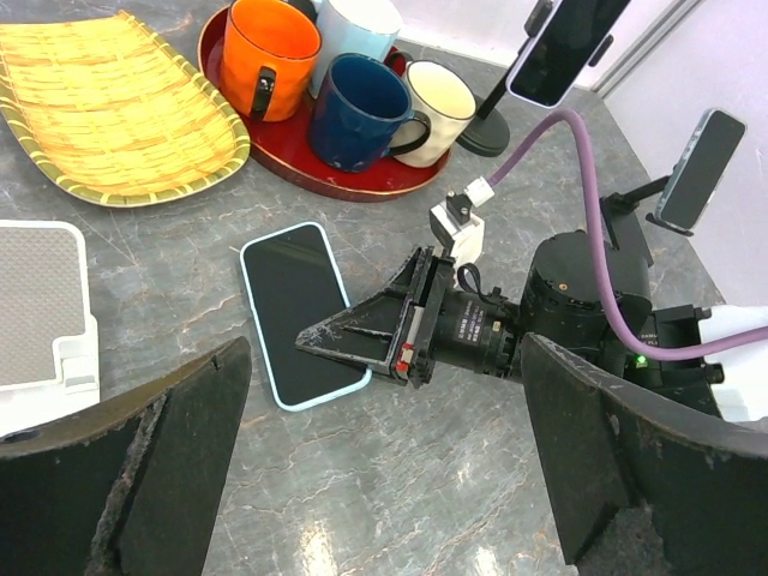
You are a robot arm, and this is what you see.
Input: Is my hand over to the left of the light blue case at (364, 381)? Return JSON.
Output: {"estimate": false}
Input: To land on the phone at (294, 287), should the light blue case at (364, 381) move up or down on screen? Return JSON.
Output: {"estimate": "up"}
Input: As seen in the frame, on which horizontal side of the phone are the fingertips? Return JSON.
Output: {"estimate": "right"}
